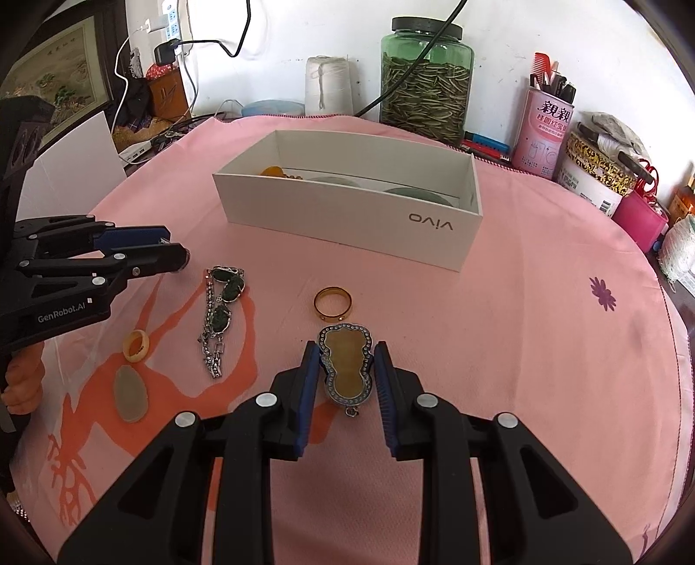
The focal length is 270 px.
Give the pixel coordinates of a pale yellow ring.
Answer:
(137, 345)

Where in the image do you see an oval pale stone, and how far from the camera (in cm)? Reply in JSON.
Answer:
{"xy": [130, 393], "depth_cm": 10.8}

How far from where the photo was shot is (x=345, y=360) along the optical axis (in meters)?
0.122

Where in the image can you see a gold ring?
(333,303)

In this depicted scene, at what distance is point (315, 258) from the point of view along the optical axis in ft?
0.567

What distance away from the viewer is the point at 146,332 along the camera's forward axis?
13.8 centimetres

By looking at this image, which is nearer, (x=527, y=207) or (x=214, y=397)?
(x=214, y=397)

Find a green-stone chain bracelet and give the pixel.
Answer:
(221, 304)

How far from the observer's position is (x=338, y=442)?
10.3cm

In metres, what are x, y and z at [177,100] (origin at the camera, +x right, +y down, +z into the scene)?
(-1.228, -1.343, 1.306)

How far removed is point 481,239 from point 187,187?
0.301 meters

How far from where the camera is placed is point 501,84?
232mm

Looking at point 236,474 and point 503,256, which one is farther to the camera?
point 503,256

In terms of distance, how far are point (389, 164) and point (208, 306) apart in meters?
0.184

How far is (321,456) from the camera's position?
0.098 m

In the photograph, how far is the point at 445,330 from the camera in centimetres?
13.7

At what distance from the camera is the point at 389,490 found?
0.087 meters

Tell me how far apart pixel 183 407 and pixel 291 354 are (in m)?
0.067

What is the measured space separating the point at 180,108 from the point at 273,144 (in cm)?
197.3

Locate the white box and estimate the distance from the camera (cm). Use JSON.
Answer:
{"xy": [347, 217], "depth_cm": 16.1}

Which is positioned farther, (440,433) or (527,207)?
(527,207)

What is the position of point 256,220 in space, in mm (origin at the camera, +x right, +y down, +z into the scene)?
(-67, -49, 191)
